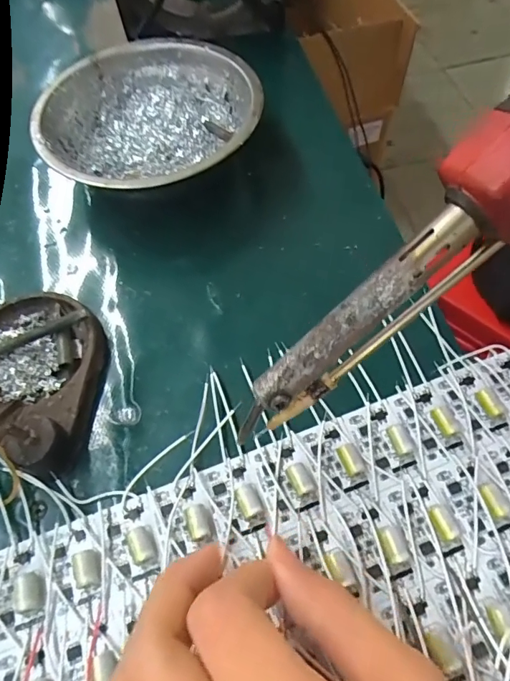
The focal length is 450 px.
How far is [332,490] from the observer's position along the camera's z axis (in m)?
0.19

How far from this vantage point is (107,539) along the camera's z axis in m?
0.18

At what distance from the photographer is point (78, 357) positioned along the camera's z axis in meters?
0.22

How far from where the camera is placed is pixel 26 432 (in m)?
0.18

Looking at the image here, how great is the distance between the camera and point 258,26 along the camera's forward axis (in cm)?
34.4

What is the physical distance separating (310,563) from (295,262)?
14.9 centimetres

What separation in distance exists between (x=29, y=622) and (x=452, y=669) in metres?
0.15

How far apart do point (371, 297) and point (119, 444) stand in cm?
13.0

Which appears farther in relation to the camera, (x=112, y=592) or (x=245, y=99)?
(x=245, y=99)

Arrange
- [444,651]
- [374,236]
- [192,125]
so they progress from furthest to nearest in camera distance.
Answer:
[192,125] > [374,236] > [444,651]

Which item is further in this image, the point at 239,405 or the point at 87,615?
the point at 239,405

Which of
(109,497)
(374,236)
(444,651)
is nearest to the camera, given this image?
(444,651)

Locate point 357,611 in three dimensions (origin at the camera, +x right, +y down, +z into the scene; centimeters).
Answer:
(3.1, 8.2, 13.8)

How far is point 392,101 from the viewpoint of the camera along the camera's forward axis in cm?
93.4

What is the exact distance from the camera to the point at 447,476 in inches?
7.45

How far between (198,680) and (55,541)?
0.09 metres

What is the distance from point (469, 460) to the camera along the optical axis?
0.19 meters

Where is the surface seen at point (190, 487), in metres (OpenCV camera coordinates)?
(-0.027, 0.062, 0.191)

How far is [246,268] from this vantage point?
9.87 inches

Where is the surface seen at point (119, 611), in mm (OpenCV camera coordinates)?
(-51, 102, 170)

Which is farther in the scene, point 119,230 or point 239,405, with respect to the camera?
point 119,230

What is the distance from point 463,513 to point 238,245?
0.17 metres

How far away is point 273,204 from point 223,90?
0.267 ft
